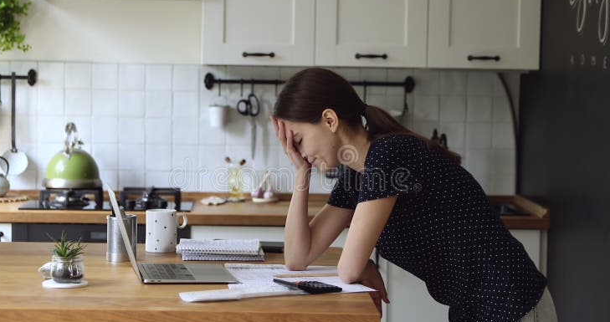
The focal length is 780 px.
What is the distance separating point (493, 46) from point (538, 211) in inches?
30.6

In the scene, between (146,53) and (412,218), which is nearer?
(412,218)

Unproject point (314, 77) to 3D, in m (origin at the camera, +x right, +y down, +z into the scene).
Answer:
(0.02, -0.21, 1.97)

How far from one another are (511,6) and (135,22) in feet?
5.96

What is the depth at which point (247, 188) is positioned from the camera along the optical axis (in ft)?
13.1

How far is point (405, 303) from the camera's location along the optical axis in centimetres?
344

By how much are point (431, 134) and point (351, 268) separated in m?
2.19

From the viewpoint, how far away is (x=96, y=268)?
2.05m

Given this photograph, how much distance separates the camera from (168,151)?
3955 mm

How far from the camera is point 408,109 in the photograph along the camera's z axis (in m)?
3.99

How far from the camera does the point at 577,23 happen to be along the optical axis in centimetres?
314

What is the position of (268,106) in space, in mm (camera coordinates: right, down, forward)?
(-187, -277, 3983)

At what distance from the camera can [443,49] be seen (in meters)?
3.58

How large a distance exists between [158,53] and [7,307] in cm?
245

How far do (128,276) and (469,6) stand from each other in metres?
2.25

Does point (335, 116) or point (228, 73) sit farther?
point (228, 73)

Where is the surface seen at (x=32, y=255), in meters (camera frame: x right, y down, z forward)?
(-0.78, 0.27, 2.23)

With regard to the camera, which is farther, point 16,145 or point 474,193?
point 16,145

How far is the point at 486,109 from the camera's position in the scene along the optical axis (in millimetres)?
4006

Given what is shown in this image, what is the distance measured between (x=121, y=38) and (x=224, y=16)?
666 millimetres

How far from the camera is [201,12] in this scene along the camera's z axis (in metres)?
3.93
